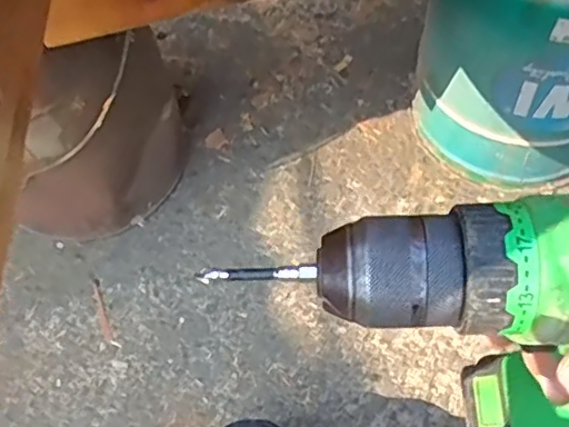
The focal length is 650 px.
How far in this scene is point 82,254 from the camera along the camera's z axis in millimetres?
927

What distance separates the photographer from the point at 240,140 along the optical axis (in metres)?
0.997

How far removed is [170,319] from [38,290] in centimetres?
19.5

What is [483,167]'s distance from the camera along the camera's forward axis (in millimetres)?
883

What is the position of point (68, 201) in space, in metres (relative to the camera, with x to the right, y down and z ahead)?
(-0.268, -0.014, 0.844)

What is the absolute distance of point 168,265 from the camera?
35.50 inches

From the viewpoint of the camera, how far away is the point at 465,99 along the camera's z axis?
0.810 meters

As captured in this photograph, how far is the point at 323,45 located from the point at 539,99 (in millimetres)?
443

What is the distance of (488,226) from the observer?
0.214m

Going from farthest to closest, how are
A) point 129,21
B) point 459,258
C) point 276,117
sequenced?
point 276,117, point 129,21, point 459,258

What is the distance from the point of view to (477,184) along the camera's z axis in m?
0.915

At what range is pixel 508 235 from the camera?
0.211 m

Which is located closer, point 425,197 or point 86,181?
point 86,181

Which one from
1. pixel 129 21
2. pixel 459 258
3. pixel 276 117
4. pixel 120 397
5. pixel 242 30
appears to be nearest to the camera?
pixel 459 258

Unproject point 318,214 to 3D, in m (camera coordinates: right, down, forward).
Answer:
(0.049, 0.001, 0.927)

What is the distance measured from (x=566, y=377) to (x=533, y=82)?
549 mm

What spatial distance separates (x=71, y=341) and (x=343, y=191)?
0.415 m

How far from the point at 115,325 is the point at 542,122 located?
1.956ft

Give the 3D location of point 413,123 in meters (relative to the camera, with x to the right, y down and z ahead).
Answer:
(0.195, -0.134, 0.976)

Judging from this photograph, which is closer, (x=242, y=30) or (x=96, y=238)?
(x=96, y=238)

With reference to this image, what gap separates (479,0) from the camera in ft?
2.244

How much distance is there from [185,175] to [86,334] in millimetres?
264
